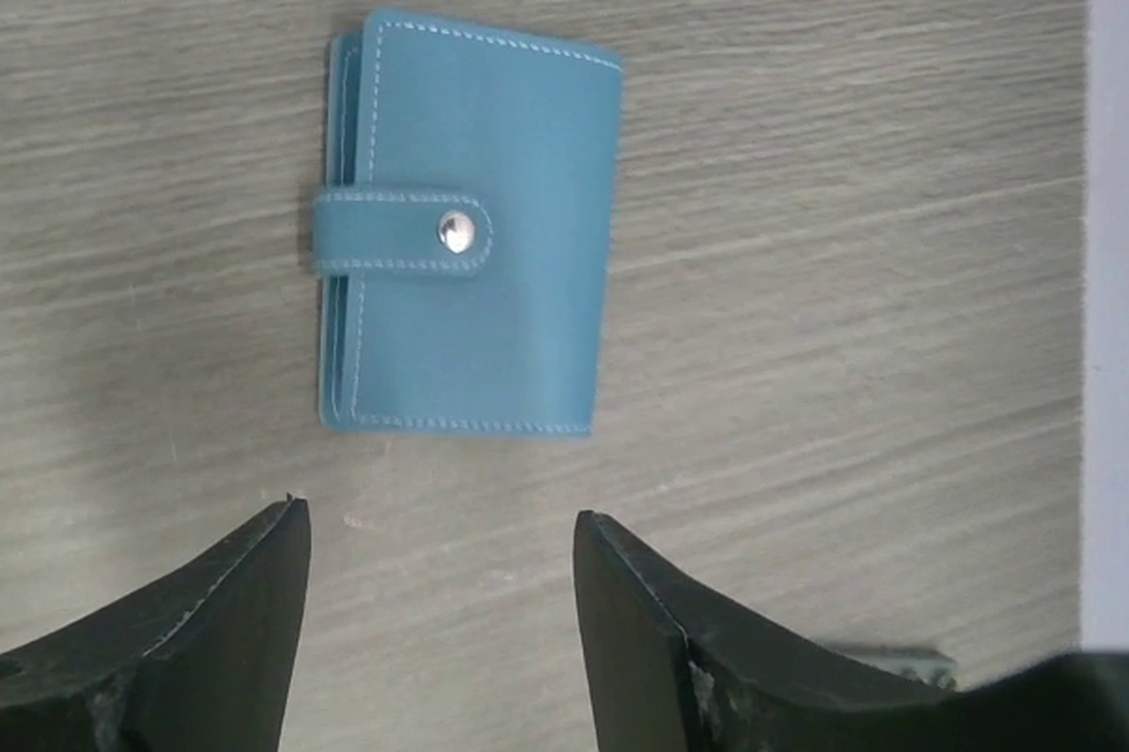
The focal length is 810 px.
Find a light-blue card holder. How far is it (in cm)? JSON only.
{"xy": [475, 111], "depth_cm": 20.6}
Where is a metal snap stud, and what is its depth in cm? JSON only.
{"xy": [458, 229], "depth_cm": 20.7}
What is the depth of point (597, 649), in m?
0.122
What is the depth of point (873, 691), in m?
0.067
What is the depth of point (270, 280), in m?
0.219
